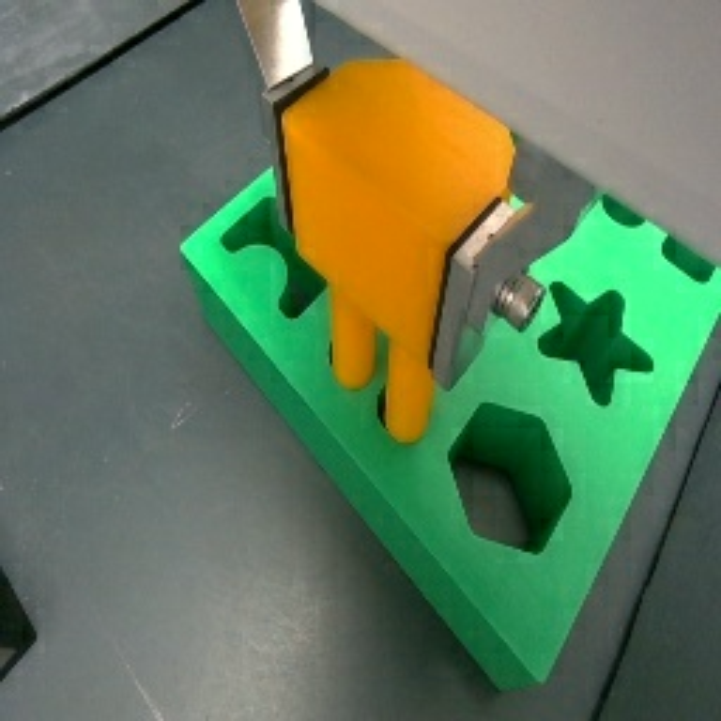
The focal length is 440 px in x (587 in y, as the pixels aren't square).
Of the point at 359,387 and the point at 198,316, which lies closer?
the point at 359,387

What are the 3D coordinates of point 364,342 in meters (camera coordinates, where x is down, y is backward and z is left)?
(-0.006, -0.192, -0.005)

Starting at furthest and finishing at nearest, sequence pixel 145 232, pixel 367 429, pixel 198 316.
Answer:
pixel 145 232 > pixel 198 316 > pixel 367 429

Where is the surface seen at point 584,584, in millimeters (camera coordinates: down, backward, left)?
(67, -173, -92)

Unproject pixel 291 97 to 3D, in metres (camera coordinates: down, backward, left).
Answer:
(-0.064, -0.142, 0.020)

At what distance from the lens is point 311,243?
15.9 cm

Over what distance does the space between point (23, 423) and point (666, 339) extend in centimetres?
35.2

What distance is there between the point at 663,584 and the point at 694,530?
2.9 centimetres

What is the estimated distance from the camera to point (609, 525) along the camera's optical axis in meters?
0.183

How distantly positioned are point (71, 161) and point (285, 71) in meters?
0.282

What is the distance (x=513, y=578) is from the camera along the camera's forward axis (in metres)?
0.174

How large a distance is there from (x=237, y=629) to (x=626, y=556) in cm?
19.9

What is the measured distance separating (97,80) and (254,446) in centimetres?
30.9

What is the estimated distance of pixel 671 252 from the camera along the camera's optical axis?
0.264 metres

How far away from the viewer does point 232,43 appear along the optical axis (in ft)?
1.322

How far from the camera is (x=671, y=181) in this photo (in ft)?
0.198

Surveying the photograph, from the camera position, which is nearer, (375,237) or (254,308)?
(375,237)

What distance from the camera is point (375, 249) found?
13.2 centimetres

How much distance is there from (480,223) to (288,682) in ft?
0.576

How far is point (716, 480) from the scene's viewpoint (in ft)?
0.755

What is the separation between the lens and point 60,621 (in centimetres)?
21.1

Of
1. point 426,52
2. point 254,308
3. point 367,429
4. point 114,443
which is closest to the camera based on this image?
point 426,52

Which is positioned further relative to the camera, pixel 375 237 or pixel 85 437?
pixel 85 437
